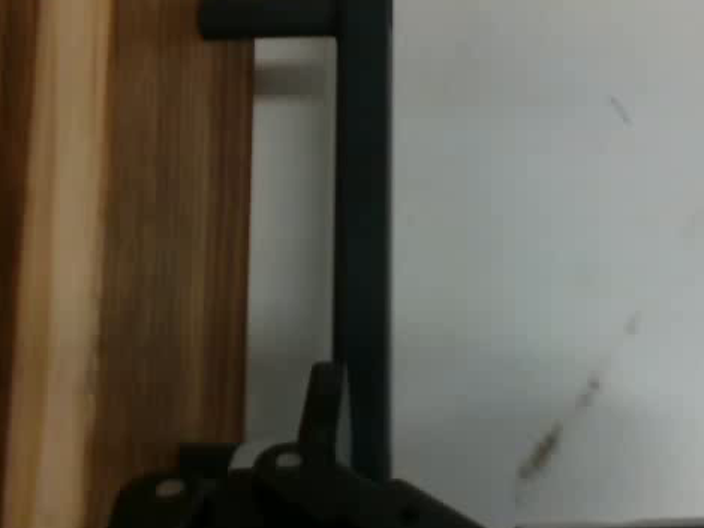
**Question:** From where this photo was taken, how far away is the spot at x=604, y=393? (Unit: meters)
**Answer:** 0.267 m

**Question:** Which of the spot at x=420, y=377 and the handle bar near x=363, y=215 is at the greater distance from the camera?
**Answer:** The spot at x=420, y=377

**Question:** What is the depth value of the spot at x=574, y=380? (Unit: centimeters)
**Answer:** 26.9 cm

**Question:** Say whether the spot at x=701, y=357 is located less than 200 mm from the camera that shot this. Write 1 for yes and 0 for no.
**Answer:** 0

